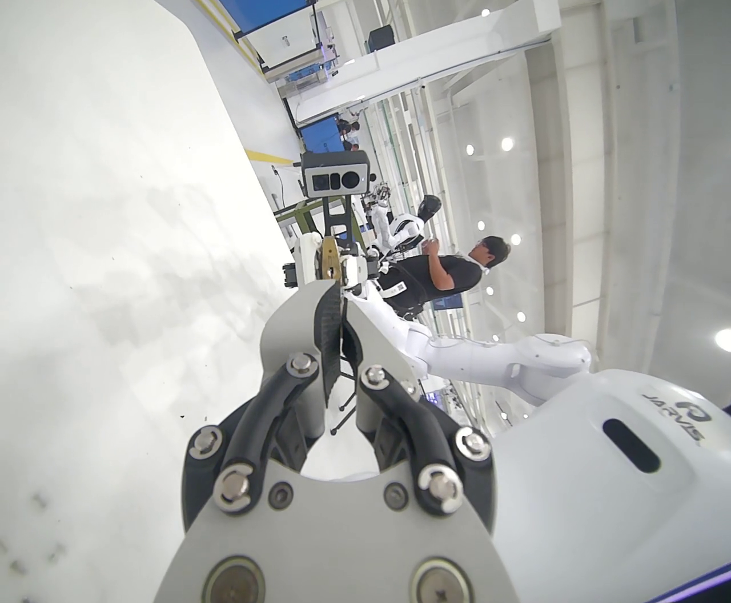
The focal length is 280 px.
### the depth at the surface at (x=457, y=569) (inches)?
Approximately 1.9 inches.

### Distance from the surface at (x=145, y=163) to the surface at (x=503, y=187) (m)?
Approximately 5.484 meters.

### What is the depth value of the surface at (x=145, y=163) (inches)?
Approximately 10.7 inches.

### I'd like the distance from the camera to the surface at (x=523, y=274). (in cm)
Approximately 477.4 centimeters.

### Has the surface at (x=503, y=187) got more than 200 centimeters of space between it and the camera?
Yes.

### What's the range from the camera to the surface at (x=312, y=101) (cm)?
Approximately 406.6 centimeters.

